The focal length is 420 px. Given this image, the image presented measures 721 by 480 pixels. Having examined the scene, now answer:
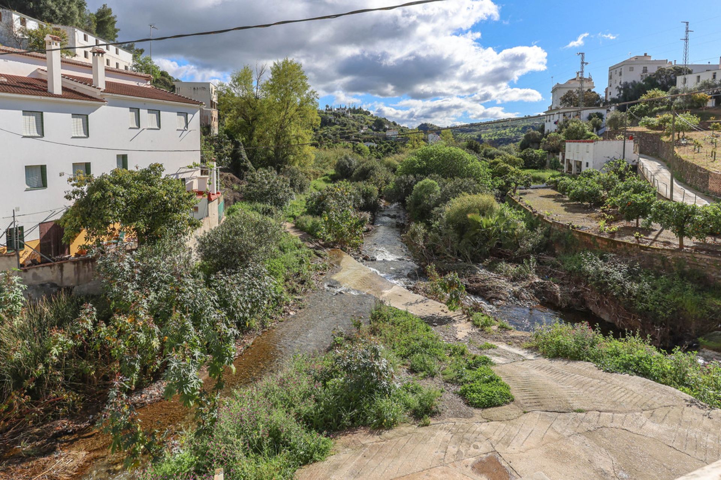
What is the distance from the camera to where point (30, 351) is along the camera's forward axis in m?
9.84

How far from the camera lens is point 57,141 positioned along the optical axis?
59.1ft

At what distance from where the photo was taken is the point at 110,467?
834 centimetres

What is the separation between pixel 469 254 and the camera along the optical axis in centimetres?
2327

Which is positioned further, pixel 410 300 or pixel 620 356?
pixel 410 300

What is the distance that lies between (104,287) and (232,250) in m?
5.21

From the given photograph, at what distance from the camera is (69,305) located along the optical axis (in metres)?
11.8

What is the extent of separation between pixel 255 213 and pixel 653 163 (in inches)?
1301

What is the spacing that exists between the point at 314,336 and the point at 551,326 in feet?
26.9

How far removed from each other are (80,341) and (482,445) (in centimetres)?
939

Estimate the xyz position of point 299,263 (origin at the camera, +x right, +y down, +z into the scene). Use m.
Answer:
(-3.04, 1.15, 20.81)

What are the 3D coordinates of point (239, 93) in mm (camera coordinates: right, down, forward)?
(-11872, -14383, 41094)

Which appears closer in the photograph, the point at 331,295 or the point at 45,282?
the point at 45,282

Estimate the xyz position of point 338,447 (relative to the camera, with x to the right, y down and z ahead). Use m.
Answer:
(-0.40, 3.75, 7.54)

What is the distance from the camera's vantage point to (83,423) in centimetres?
976

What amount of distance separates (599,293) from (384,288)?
9255mm

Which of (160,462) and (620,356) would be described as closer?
(160,462)

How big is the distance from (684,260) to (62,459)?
2129 cm

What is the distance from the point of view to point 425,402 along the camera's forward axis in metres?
8.55

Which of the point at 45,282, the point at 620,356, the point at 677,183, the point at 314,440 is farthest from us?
the point at 677,183

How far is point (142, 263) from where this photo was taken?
11547 mm

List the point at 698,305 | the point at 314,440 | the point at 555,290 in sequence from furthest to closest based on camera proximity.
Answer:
the point at 555,290, the point at 698,305, the point at 314,440

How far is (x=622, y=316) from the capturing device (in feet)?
55.0
